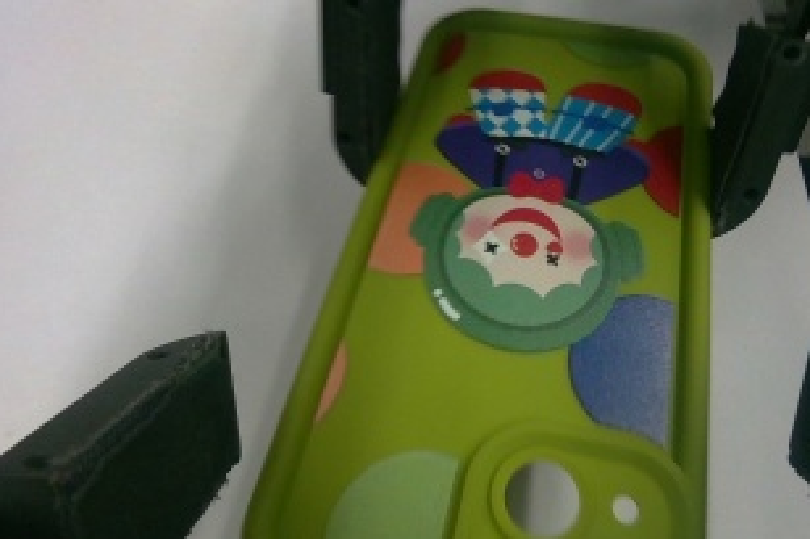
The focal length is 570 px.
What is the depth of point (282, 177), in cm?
21.0
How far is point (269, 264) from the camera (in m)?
0.193
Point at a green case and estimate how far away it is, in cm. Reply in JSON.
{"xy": [479, 492], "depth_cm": 9.6}
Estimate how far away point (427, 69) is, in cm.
14.3
